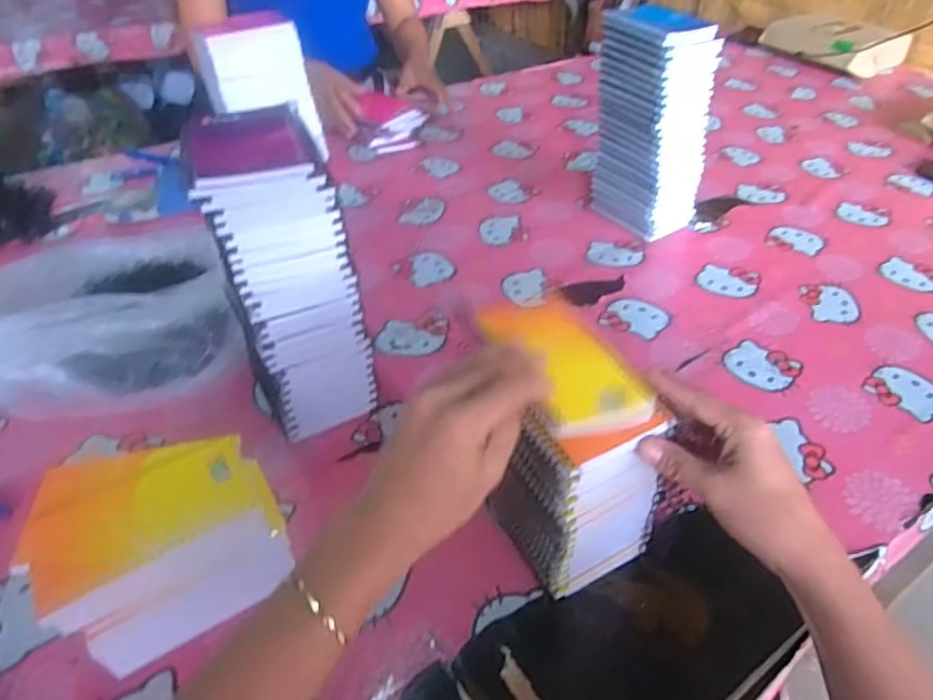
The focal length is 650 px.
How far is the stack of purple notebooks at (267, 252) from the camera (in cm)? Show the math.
Edge pixels: (234, 112), (350, 421)
Real size ≈ 30.4 cm
Size in pixels = √((350 - 234)² + (421 - 112)²) = 330 px
Distance = focal length × real size / size in pixels = 650 × 30.4 / 330 = 59.9 cm
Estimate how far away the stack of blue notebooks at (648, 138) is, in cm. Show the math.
Edge pixels: (670, 8), (634, 234)
Real size ≈ 32.7 cm
Size in pixels = √((670 - 634)² + (234 - 8)²) = 229 px
Distance = focal length × real size / size in pixels = 650 × 32.7 / 229 = 92.8 cm
